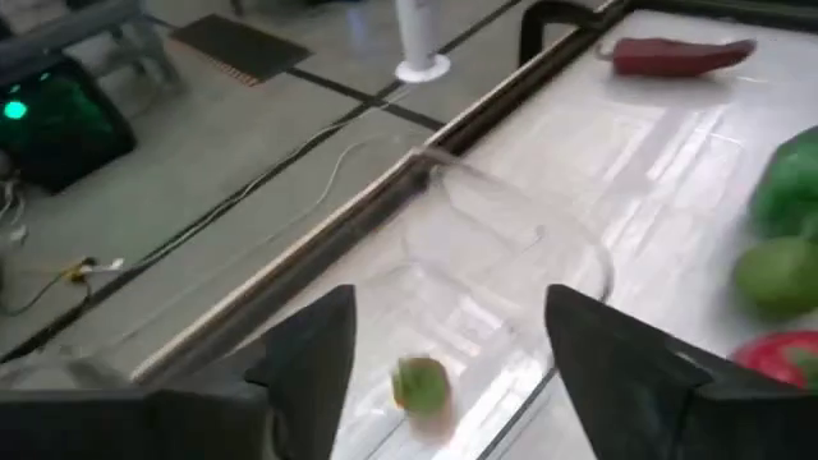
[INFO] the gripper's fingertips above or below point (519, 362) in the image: above
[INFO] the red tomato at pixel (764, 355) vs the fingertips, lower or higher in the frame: lower
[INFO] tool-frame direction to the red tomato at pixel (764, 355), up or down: down
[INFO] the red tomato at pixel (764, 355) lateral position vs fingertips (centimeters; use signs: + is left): -16
